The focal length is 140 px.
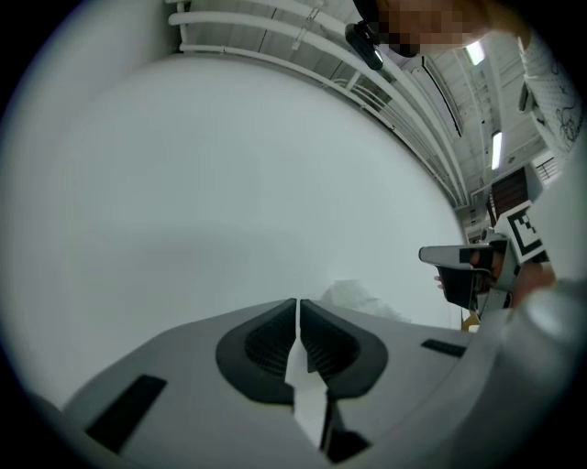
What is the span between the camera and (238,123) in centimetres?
31.7

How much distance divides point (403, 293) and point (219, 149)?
67.4 centimetres

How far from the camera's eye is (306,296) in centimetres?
25.0

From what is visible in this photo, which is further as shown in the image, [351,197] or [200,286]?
[351,197]

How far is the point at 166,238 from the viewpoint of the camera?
0.179 metres

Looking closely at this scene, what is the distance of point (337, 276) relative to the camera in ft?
0.950

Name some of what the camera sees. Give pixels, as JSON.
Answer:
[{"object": "roll", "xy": [353, 295]}]

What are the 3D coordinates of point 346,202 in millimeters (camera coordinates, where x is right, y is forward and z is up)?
(147, 376, 88)

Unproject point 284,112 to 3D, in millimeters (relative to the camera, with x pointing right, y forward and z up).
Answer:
(-38, 424, 461)

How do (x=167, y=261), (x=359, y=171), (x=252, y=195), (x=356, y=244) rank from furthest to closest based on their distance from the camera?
(x=359, y=171) > (x=356, y=244) > (x=252, y=195) > (x=167, y=261)

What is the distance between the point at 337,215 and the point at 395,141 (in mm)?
1479

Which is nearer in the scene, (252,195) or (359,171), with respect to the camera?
(252,195)

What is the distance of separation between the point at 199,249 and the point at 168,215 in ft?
0.281

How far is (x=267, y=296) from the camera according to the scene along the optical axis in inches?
8.72

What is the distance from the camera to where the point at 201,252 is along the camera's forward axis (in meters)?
0.200

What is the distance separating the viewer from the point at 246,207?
0.255 m

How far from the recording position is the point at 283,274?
24.6 centimetres

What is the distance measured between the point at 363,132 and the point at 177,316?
111.7 centimetres
